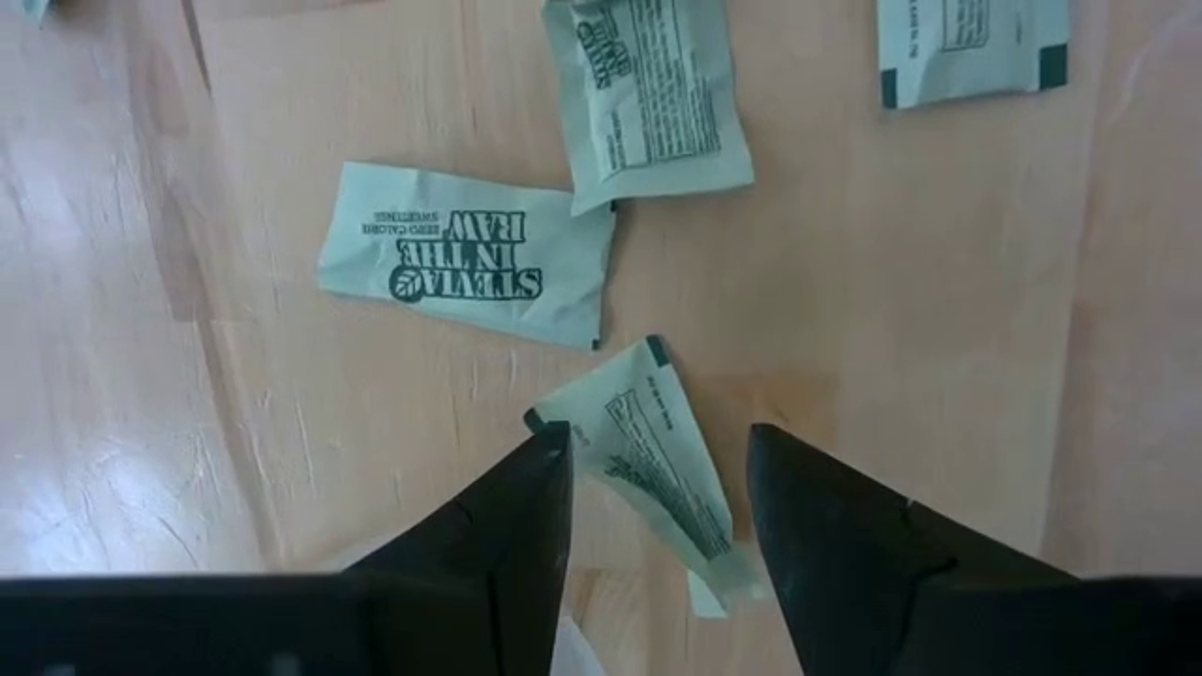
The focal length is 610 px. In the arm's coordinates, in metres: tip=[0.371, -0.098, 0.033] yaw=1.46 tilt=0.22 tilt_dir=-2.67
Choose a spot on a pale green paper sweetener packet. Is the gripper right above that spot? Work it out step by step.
Pale green paper sweetener packet: pixel (966, 47)
Spot straight below the gripper: (666, 417)
Offset right in the picture ≈ 0.053 m
Offset up in the picture ≈ 0.070 m
Picture right, in the arm's axes = (cos(yaw), sin(yaw)) = (cos(1.46), sin(1.46)) = (0.111, 0.994)
Picture up, in the arm's axes = (-sin(yaw), cos(yaw)) = (-0.994, 0.111)
Move = offset right · picture right + offset up · picture up = 0.053 · (0.111, 0.994) + 0.070 · (-0.994, 0.111) = (-0.064, 0.060) m
Goal = tip + move = (0.371, -0.098) + (-0.064, 0.060) = (0.307, -0.038) m
Distance to move = √((-0.064)² + 0.060²) = 0.088 m
Lined up (within 0.02 m)? 0.088 ≥ 0.02, so no
